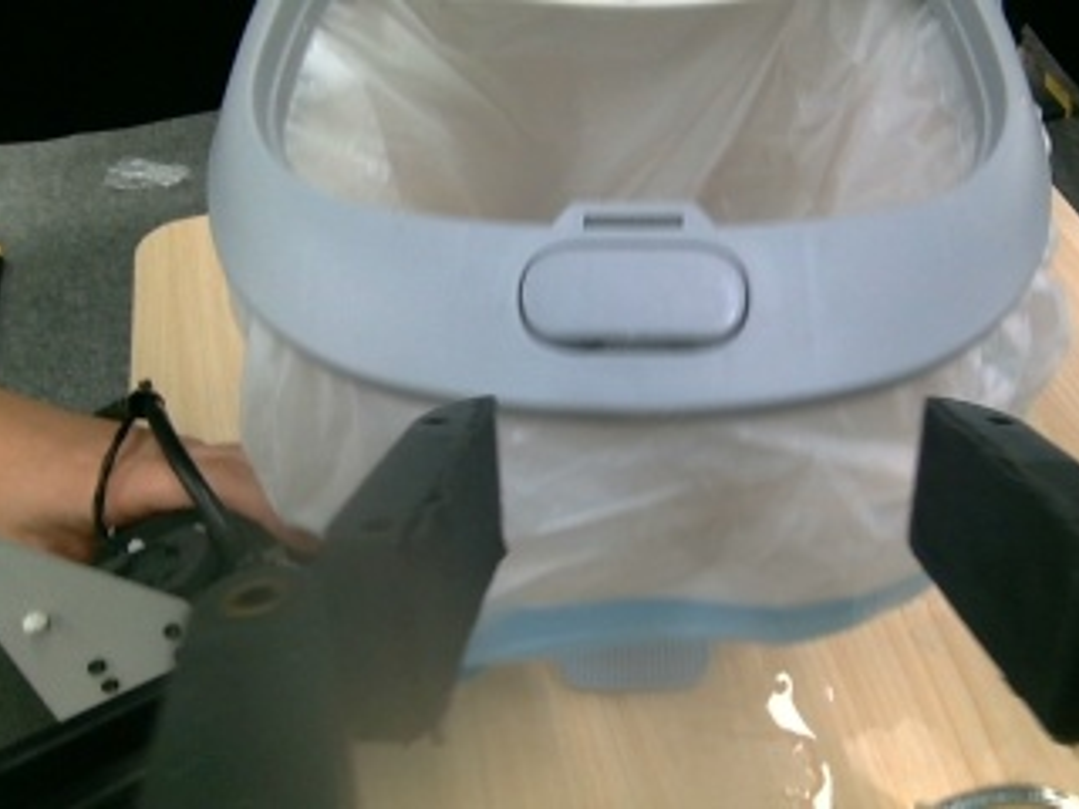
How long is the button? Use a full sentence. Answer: Based on the photo, the length of the button is estimated at 40 mm.
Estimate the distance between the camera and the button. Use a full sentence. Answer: From where the picture was taken, the button is about 133 mm away.
